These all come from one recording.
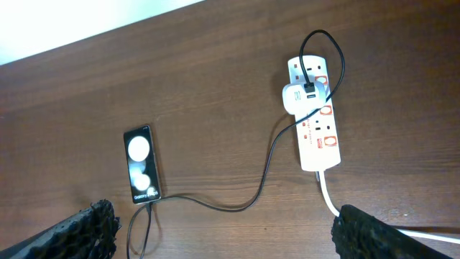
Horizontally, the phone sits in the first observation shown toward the left.
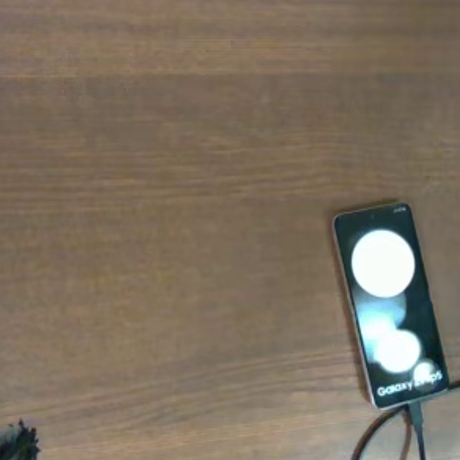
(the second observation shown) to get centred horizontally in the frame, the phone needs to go left.
